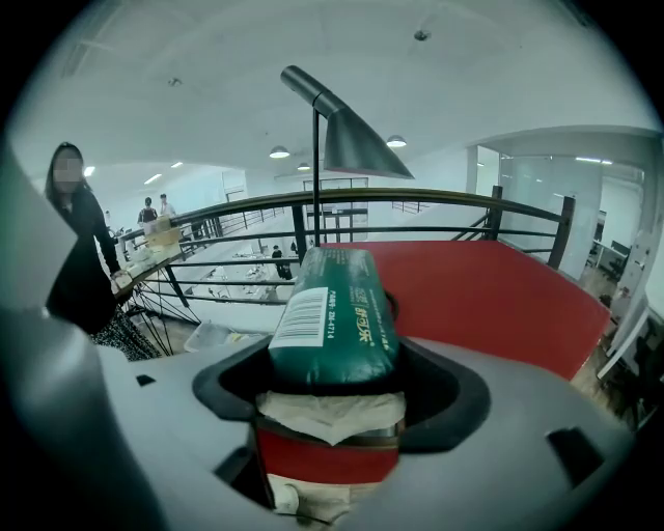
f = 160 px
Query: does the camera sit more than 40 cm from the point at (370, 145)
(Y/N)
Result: N.
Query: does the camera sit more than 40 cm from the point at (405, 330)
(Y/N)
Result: N.
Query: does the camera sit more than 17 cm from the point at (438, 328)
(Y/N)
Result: Y.
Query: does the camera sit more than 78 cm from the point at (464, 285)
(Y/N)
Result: N.
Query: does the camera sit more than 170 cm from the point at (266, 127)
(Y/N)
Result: Y.
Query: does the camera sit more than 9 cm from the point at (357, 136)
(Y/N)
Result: Y.
